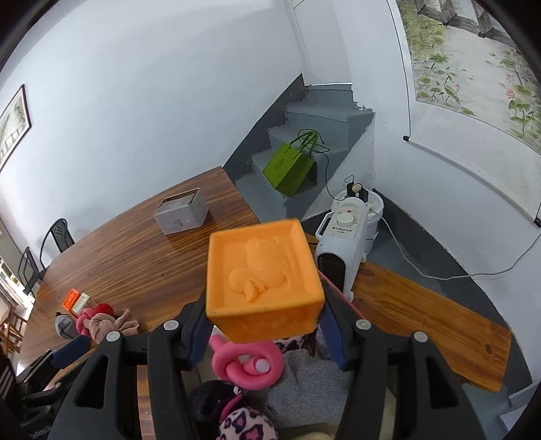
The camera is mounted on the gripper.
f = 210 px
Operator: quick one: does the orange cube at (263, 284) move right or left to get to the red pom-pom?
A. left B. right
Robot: A
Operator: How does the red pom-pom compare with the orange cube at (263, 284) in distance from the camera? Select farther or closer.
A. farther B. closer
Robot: A
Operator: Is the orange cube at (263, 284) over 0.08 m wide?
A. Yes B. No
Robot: B
